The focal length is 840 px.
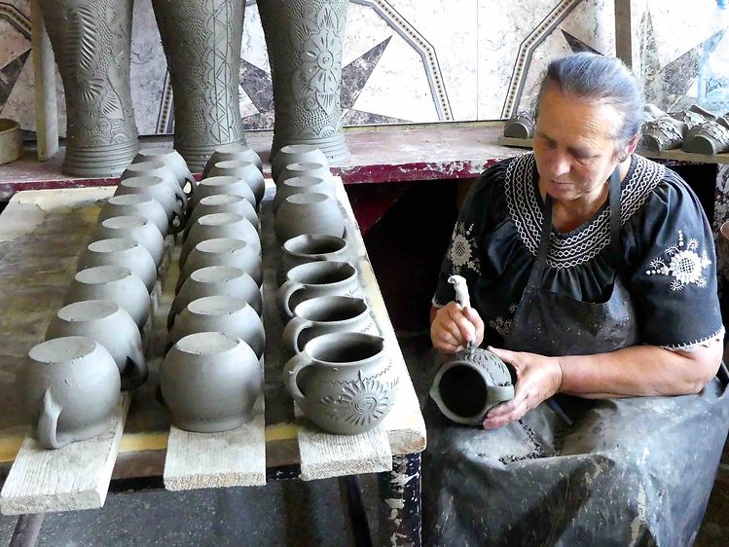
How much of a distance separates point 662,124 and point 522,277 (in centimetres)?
135

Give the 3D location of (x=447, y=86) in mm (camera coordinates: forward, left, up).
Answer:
(3415, -337, 762)

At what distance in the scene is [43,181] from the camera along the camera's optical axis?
2766mm

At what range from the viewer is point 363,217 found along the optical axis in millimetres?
3182

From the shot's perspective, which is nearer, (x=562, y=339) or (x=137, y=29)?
(x=562, y=339)

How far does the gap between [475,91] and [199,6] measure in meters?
1.25

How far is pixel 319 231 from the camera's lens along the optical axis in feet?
5.95

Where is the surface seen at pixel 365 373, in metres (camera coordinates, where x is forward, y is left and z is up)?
(1.20, 0.00, -0.14)

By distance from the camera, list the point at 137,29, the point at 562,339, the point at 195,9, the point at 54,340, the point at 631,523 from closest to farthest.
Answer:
1. the point at 54,340
2. the point at 631,523
3. the point at 562,339
4. the point at 195,9
5. the point at 137,29

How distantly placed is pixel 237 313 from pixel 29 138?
232 centimetres

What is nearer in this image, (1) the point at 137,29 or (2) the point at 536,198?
(2) the point at 536,198

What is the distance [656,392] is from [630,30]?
1.90 meters

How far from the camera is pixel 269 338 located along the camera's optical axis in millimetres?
1593

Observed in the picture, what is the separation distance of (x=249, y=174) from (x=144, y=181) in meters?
0.28

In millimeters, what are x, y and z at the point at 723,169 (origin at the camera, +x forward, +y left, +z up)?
(2888, -1249, 361)

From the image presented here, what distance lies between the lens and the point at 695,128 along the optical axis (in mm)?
2770

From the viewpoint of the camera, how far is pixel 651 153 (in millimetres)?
2819

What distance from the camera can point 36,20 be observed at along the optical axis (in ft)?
9.57

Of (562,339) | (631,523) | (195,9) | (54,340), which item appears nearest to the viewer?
(54,340)

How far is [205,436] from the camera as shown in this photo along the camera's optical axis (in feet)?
4.06

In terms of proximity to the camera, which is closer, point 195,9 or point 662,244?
point 662,244

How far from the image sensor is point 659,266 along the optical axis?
1.64m

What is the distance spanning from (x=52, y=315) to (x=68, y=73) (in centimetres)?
130
